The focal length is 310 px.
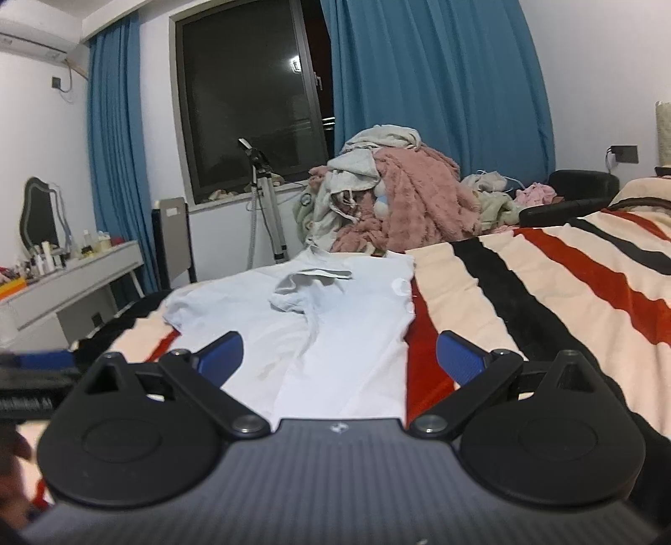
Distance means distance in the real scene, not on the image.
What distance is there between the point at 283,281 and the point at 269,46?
184.8 cm

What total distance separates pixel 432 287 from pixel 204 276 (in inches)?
67.09

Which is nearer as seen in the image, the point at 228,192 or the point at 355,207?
the point at 355,207

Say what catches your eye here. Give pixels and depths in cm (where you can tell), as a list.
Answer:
- bedspread (545, 285): 49.7 cm
- shirt (336, 319): 49.4 cm
- white desk (71, 273)
- tripod (264, 210): 165.3 cm

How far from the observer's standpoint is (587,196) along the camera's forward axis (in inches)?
49.99

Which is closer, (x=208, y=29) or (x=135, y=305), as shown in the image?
(x=135, y=305)

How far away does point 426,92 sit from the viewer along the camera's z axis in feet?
5.24

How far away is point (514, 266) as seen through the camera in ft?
1.93

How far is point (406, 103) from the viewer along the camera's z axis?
5.321ft

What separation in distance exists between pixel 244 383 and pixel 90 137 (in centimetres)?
231.6

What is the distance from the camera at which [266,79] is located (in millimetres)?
1737

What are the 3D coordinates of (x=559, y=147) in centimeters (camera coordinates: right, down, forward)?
(144.8, -74.8, 158.5)

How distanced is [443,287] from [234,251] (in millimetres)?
1556

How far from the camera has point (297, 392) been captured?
0.34 m

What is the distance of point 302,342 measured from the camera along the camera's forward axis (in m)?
0.44

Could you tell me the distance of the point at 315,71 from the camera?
173.6cm

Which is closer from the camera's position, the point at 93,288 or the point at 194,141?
the point at 93,288

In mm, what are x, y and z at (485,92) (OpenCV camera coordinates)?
(894, -1038, 1571)
